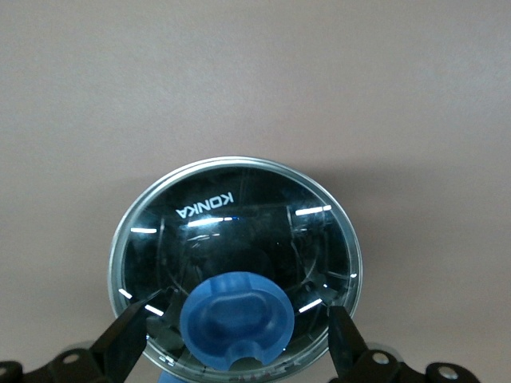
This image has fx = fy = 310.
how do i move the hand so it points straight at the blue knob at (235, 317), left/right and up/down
Left by 0.1in, down by 0.2in
